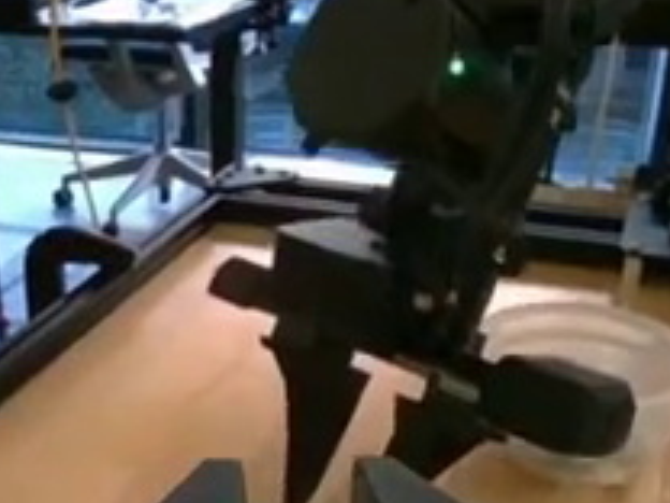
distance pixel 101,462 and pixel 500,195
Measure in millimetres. 235 millimetres
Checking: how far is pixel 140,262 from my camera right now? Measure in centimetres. 71.7 centimetres
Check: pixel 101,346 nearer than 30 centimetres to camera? No
